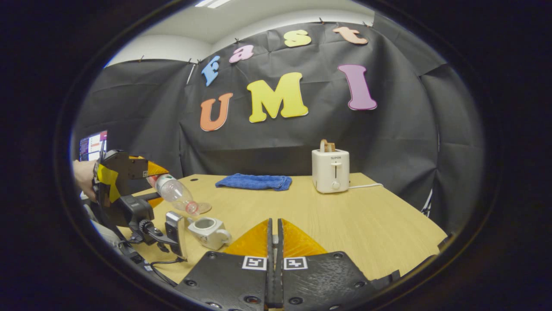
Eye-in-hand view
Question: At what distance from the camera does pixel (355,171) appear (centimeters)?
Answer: 65.5 centimeters

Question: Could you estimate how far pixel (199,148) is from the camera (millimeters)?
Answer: 959 millimeters

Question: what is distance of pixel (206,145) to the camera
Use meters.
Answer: 0.925 meters

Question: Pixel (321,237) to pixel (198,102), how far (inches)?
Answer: 52.9 inches

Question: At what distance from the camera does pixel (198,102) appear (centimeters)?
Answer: 99.0 centimeters

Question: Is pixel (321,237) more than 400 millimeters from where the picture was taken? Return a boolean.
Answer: False

